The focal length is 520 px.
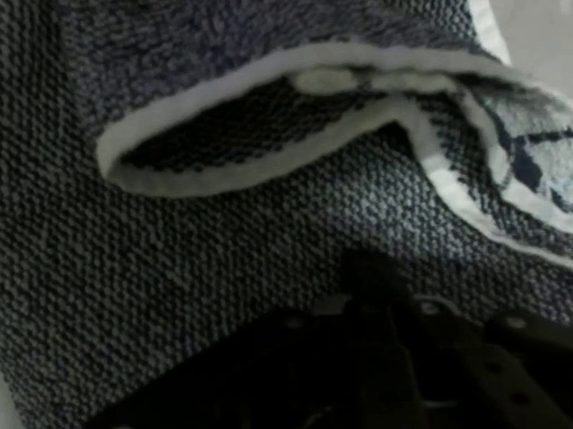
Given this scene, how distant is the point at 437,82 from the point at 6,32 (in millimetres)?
134

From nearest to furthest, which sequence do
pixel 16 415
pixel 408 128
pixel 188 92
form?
pixel 188 92, pixel 408 128, pixel 16 415

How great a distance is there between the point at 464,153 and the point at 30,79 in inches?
5.52

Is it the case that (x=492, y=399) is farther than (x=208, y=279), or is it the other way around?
(x=208, y=279)

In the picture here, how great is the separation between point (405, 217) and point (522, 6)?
109 mm

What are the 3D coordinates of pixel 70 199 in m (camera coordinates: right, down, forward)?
(-0.071, -0.005, 0.171)

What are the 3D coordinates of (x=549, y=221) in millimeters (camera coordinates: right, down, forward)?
(83, 2, 168)

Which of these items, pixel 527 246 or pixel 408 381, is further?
pixel 527 246

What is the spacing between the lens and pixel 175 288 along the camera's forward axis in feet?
0.56

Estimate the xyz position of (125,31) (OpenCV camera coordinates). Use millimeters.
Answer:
(-46, -52, 149)

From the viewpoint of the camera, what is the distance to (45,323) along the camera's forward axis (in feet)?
0.54

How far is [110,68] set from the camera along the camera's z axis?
14.2cm

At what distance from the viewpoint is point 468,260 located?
172 mm

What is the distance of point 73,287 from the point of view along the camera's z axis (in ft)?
0.55

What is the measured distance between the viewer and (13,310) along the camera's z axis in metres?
0.17

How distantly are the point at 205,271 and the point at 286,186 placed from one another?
39 mm

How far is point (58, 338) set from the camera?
0.537 feet

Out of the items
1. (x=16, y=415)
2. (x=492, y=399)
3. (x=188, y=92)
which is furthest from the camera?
(x=16, y=415)

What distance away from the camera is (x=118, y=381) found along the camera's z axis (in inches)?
6.39

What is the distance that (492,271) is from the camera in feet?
0.56

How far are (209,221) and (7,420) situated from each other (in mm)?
115

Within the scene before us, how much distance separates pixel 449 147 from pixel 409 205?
0.02 m
